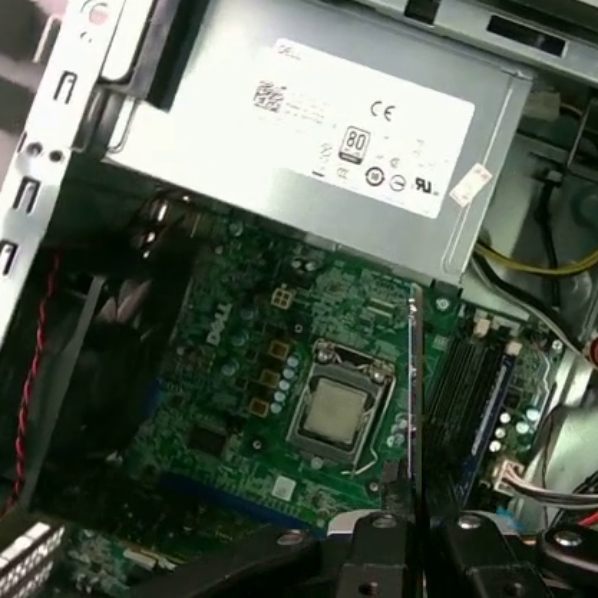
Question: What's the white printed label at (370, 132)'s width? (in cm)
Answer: 4.1 cm wide.

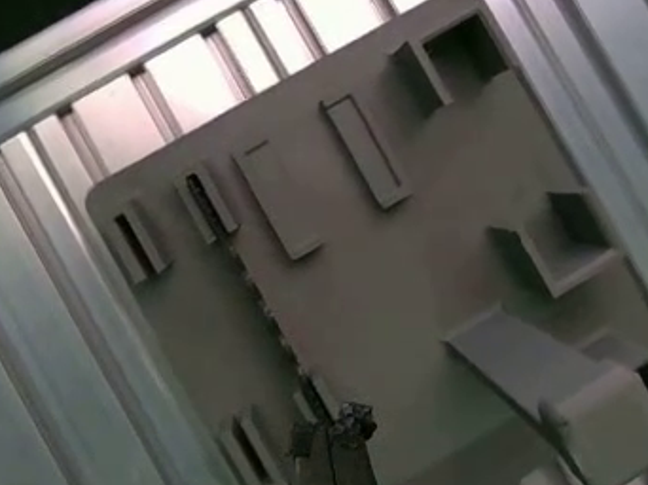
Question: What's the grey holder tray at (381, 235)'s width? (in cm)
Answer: 19.8 cm wide.

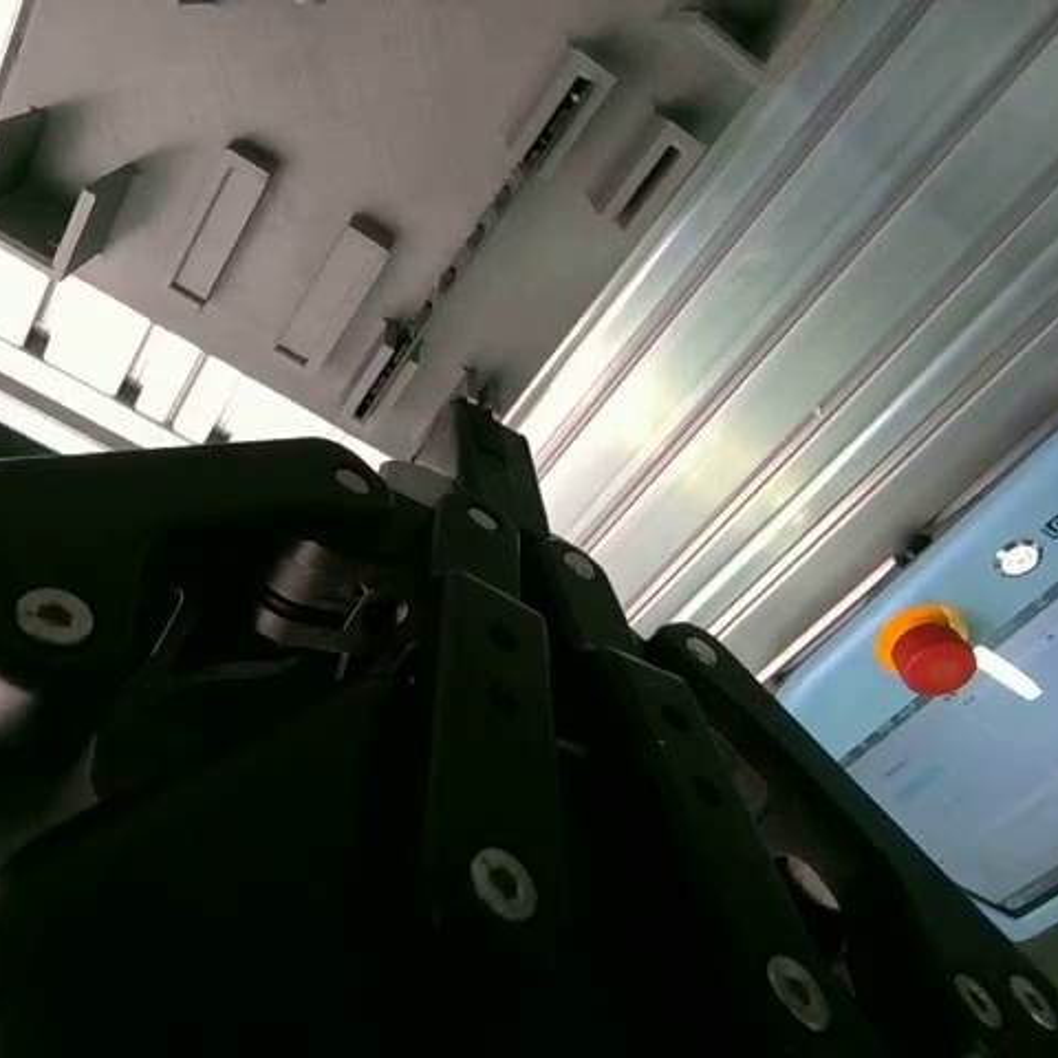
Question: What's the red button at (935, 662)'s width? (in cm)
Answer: 2.7 cm wide.

